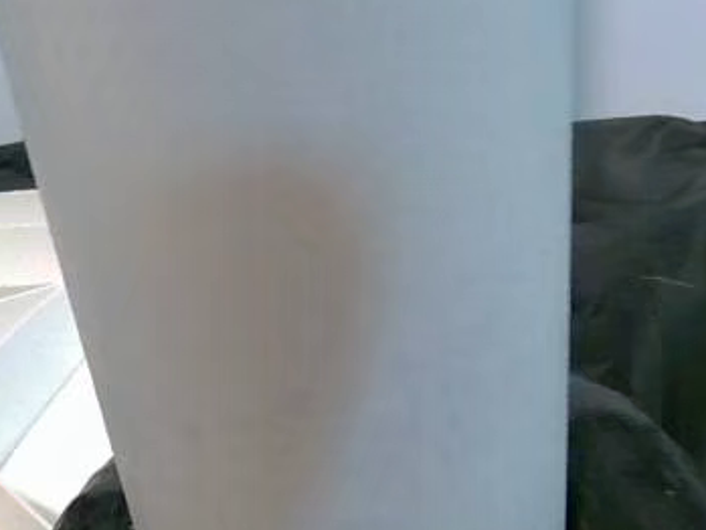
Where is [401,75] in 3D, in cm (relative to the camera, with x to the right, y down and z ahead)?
(0.3, -1.2, 5.3)

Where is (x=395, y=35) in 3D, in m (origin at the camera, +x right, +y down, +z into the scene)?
(0.002, -0.014, 0.052)

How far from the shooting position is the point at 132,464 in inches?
2.35

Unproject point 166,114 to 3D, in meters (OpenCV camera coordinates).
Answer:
(-0.012, -0.010, 0.053)

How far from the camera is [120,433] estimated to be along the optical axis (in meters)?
0.060

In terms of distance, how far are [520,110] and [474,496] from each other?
2.6 centimetres

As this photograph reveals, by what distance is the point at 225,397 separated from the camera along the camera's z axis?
0.178 ft

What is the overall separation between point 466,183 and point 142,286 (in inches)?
0.88

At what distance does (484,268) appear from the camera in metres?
0.055

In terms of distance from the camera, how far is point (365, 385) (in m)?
0.054

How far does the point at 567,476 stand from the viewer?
0.218 feet

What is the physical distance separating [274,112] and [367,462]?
0.077 feet

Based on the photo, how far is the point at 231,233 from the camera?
0.053 metres

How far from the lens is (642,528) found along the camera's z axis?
6.2cm

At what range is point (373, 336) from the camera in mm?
54

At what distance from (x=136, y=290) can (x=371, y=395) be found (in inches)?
0.68
